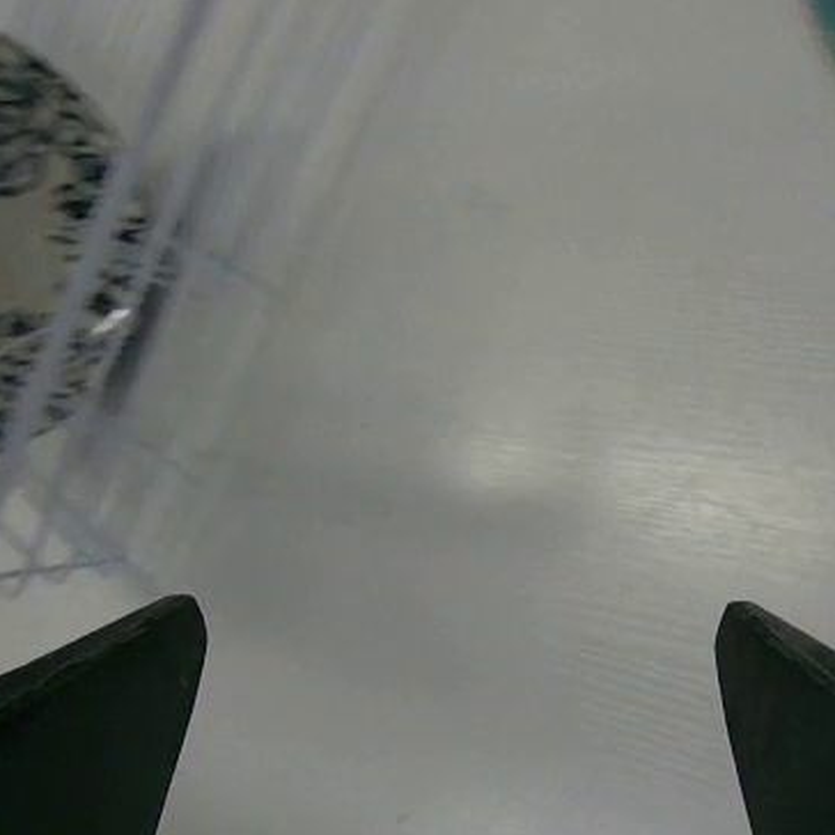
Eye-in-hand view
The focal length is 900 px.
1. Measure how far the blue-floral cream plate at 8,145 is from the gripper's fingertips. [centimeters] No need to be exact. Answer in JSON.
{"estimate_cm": 39}
